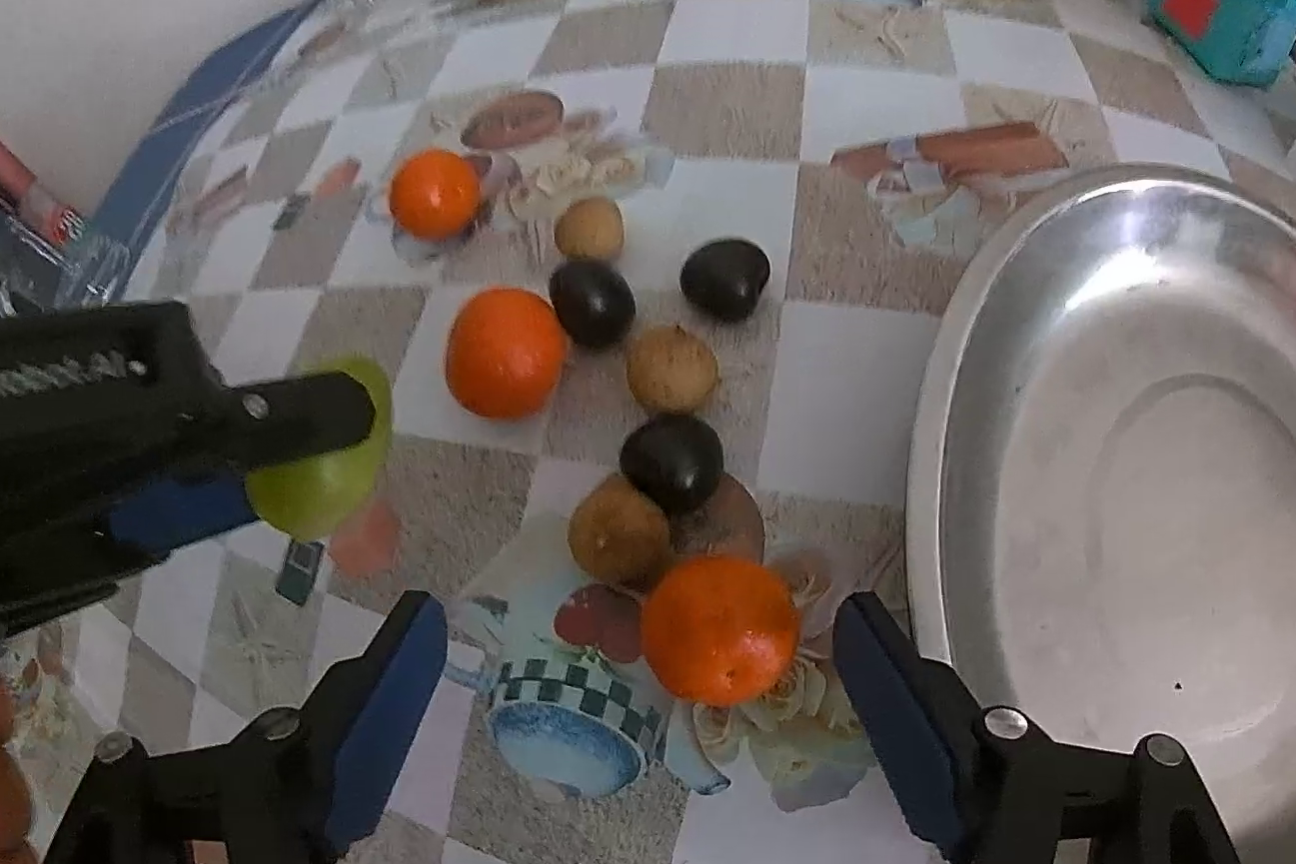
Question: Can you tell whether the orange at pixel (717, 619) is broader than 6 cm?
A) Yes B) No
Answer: B

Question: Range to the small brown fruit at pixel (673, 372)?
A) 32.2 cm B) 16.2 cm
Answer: B

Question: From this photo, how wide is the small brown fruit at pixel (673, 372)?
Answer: 2.5 cm

